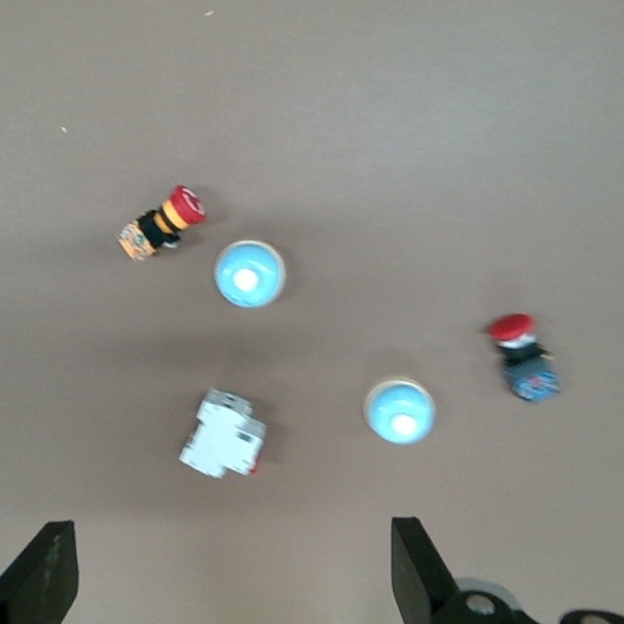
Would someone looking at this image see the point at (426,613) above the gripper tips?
No.
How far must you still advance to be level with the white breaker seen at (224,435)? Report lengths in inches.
14.1 in.
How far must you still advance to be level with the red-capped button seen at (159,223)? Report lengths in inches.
13.2 in.
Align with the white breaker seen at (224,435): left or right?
Going by the photo, left.
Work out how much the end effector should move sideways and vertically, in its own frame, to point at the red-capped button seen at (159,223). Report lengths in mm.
The alignment correction needed for the red-capped button seen at (159,223) in the gripper frame is 84 mm to the left and 122 mm up.
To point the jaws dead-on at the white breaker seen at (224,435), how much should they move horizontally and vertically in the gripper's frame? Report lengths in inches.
Aligning the claw with the white breaker seen at (224,435) in the tool frame takes 1.2 in to the left and 3.2 in down.
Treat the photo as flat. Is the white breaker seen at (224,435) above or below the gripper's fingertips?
The white breaker seen at (224,435) appears above the gripper's fingertips in the photo.
